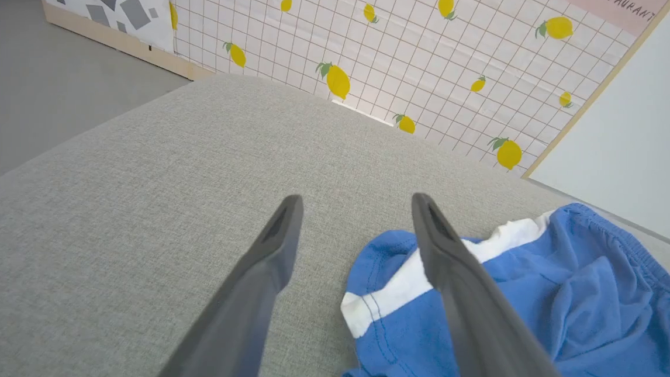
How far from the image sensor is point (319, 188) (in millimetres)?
266

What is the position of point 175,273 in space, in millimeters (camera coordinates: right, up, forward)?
(-98, -52, 179)

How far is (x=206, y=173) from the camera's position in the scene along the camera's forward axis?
24.8cm

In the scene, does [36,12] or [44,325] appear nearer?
[44,325]

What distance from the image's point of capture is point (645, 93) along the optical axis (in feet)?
2.711

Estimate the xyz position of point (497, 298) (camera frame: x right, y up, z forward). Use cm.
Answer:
(3.9, -2.6, 6.7)

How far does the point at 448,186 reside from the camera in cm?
32.6

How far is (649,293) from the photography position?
8.62 inches

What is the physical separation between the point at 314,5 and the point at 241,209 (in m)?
0.760

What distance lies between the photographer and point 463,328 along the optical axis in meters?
0.067

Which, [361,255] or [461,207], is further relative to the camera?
[461,207]

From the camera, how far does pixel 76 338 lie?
0.143m

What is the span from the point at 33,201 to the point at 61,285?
0.079 metres

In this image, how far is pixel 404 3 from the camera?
719 mm

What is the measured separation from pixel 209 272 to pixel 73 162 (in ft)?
0.514

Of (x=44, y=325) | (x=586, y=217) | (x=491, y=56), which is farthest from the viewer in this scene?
(x=491, y=56)

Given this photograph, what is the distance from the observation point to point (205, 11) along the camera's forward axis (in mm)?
867

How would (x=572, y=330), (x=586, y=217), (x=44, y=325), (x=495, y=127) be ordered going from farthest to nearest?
(x=495, y=127) → (x=586, y=217) → (x=572, y=330) → (x=44, y=325)

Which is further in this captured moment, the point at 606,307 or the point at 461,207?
the point at 461,207

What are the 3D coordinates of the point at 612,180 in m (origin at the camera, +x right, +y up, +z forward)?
(1.044, 0.028, 1.013)

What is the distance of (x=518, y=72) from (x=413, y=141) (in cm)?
56.9

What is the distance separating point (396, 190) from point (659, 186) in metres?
1.338

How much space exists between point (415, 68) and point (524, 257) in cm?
69.9
